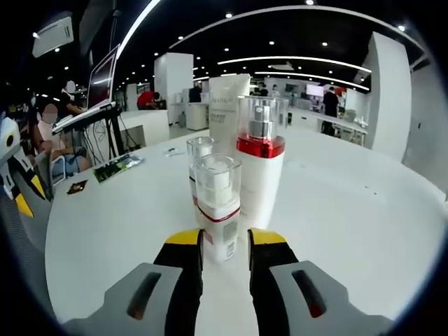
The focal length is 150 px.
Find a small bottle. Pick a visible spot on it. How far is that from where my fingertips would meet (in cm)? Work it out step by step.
Where the fingertips would meet: at (237, 225), depth ~ 12.8 cm
Small bottle: at (218, 171), depth ~ 9.2 cm
Forward = object depth - fingertip depth = 9.2 - 12.8 = -3.6 cm
Right of the fingertips ~ -1.5 cm
Down from the fingertips ~ -5.1 cm
Straight-line distance = sqrt(forward**2 + right**2 + down**2) = sqrt((-3.6)**2 + (-1.5)**2 + (-5.1)**2) = 6.4 cm
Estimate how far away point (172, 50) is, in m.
3.481
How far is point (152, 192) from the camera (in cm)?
26.4
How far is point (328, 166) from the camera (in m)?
0.355
